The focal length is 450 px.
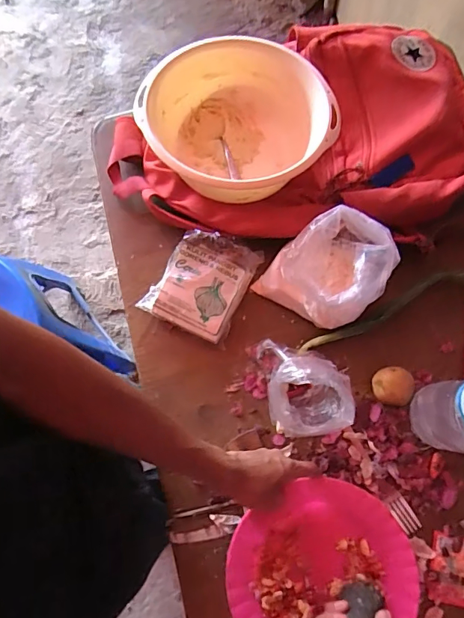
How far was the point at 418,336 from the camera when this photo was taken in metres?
0.64

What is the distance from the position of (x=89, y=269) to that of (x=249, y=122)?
92.8cm

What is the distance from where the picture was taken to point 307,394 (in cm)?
61.4

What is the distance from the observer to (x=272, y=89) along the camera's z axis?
26.61 inches

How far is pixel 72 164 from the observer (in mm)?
1551

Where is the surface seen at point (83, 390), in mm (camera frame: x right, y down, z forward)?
(-113, 62, 341)

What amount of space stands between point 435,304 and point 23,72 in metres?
1.77

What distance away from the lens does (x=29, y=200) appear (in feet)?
5.12

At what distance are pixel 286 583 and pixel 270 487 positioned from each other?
0.514ft

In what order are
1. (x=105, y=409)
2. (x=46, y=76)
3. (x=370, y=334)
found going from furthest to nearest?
(x=46, y=76) → (x=370, y=334) → (x=105, y=409)

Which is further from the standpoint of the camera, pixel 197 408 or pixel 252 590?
pixel 197 408

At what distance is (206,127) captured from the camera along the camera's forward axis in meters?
0.68

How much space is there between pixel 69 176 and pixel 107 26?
0.66 metres

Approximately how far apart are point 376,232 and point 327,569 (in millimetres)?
420

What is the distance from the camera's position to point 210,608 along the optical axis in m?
0.58

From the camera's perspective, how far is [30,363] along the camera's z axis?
30.9cm

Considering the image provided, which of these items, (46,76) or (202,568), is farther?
(46,76)

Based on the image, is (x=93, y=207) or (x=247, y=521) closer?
(x=247, y=521)

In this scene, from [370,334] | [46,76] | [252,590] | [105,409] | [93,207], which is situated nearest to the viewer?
[105,409]

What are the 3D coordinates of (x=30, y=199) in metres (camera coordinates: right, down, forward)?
(-0.700, -0.380, 1.562)

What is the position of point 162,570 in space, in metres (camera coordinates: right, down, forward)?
(-0.194, 0.733, 1.260)

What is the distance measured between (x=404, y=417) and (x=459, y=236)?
27.2cm

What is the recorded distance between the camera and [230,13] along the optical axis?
1.75 meters
